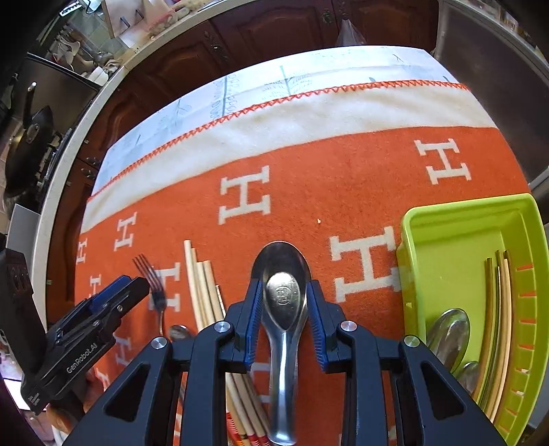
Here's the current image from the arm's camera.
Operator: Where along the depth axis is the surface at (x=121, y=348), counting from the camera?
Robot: around 16.6 centimeters
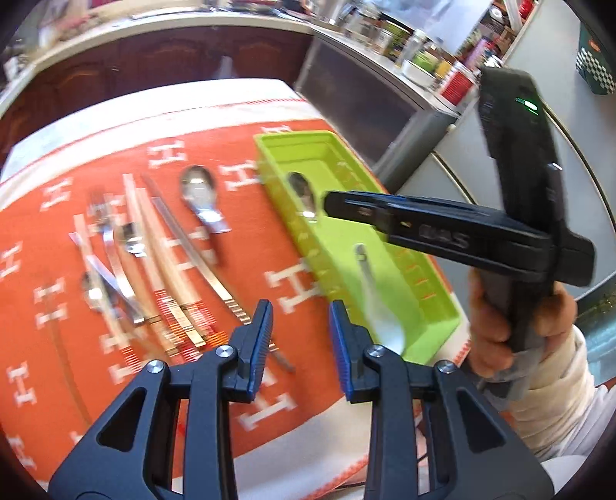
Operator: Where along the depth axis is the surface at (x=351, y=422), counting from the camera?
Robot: around 17.5 centimeters
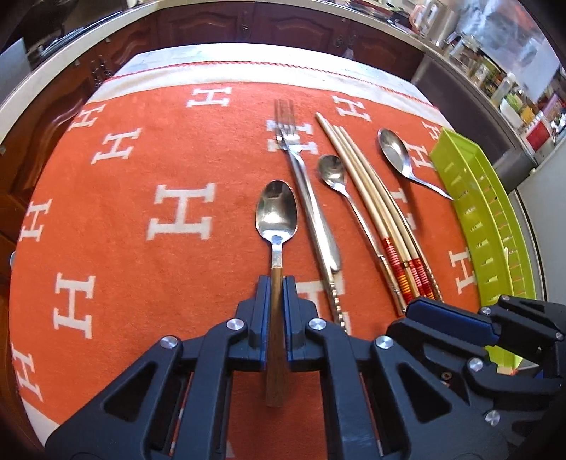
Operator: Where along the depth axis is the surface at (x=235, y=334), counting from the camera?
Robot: around 7.3 centimeters
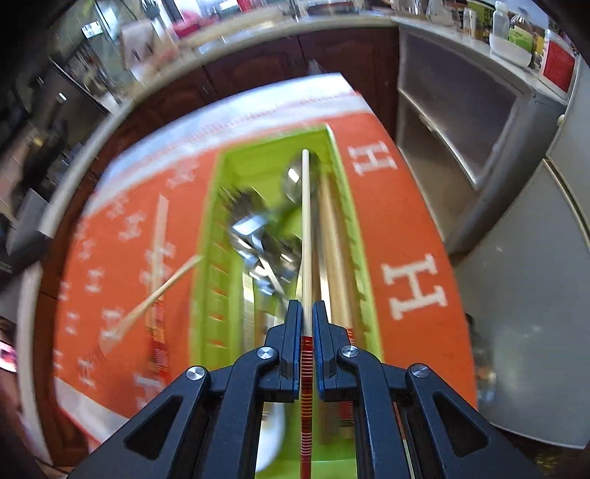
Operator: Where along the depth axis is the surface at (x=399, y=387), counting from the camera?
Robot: around 6.4 centimeters
